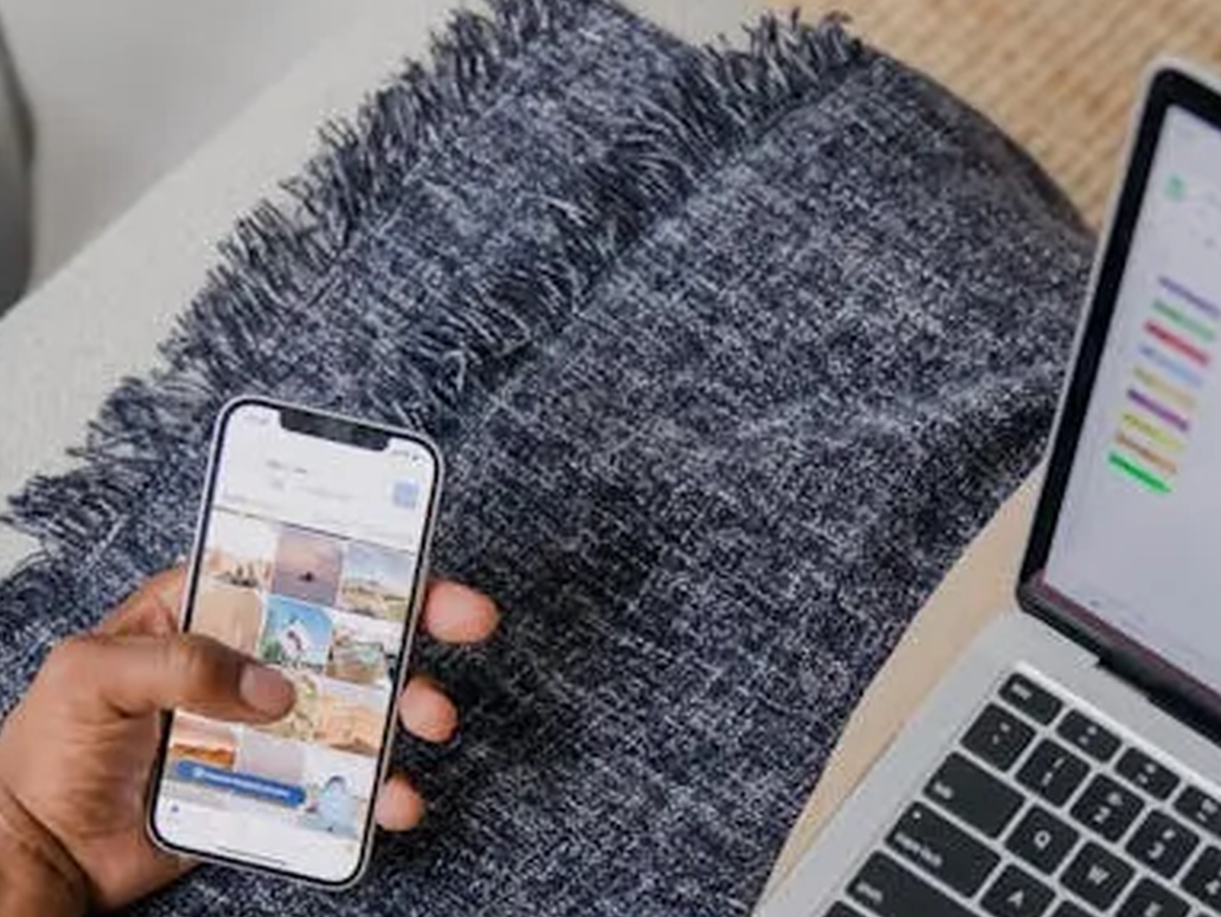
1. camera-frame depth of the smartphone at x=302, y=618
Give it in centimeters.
123.0
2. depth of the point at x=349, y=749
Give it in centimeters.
122.5
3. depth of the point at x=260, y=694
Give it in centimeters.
119.6
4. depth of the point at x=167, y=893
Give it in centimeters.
124.6
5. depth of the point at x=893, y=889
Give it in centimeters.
115.6
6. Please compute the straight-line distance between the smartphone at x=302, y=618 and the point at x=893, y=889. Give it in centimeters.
20.5
